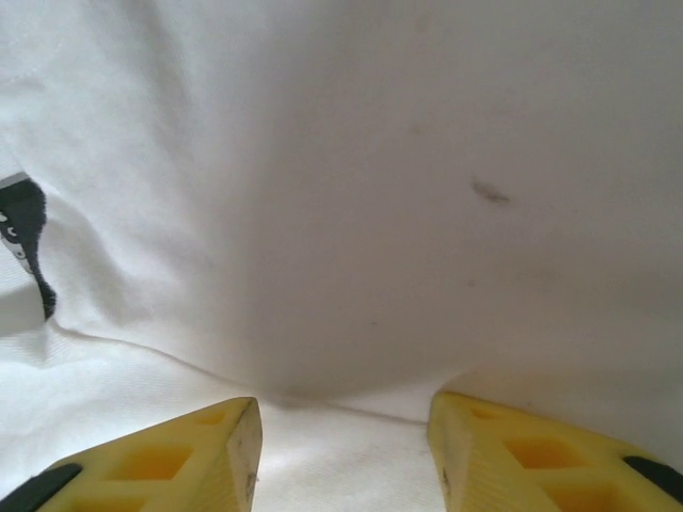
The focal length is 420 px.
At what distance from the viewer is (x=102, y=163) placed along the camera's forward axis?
99 mm

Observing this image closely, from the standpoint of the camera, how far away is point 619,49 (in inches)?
2.51

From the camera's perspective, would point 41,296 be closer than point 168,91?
No

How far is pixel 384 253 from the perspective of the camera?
85 millimetres

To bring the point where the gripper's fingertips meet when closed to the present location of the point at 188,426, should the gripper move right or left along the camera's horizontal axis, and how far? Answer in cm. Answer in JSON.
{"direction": "left", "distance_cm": 3.0}

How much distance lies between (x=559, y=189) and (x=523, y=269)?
16 millimetres

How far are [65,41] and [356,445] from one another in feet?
0.378

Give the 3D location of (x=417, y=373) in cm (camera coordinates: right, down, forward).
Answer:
(1.6, 2.6, 9.1)

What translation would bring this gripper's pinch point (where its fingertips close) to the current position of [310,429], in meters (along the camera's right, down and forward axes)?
(-0.010, 0.008, 0.011)

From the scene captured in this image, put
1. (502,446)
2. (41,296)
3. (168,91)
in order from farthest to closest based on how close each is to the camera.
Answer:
(41,296), (168,91), (502,446)

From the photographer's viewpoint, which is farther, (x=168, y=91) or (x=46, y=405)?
(x=46, y=405)

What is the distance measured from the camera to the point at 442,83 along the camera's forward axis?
7.2 cm

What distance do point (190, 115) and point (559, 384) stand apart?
94 mm

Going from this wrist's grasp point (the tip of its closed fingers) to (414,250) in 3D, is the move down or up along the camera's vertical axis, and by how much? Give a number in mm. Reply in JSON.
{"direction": "up", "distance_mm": 37}

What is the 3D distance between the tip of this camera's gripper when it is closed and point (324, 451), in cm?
2.0

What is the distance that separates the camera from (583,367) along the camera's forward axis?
8.0cm

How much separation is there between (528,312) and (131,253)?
0.306 feet

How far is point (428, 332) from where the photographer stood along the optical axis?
0.287 ft

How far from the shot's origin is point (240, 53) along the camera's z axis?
8.1 centimetres

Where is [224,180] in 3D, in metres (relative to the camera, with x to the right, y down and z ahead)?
(-0.026, -0.016, 0.091)

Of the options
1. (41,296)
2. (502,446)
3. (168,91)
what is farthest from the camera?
(41,296)

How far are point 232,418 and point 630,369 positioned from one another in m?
0.076

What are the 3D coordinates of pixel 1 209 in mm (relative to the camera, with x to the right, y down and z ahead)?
(-92, -12, 111)

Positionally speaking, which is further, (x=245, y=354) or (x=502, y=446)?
(x=245, y=354)

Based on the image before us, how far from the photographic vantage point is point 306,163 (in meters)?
0.084

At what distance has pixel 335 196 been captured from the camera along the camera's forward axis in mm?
84

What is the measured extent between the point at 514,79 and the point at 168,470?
9.0cm
